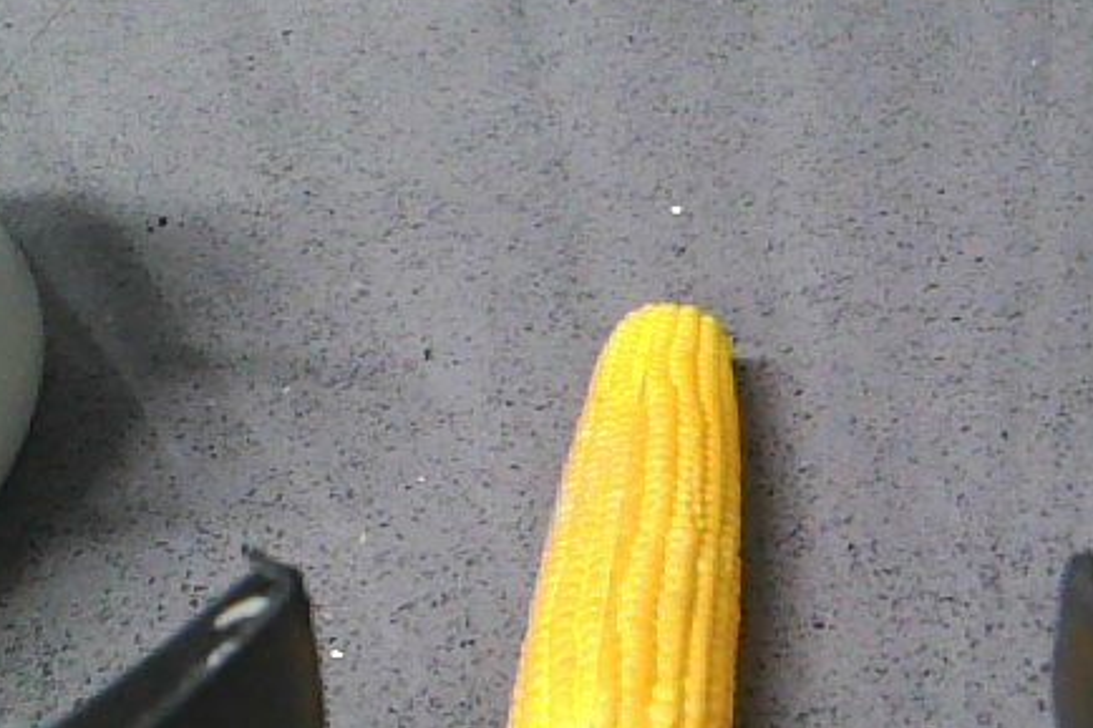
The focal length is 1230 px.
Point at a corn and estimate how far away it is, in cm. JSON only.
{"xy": [625, 681], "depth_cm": 27.3}
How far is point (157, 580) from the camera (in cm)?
36.8
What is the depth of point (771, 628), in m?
0.333
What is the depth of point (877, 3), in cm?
56.0
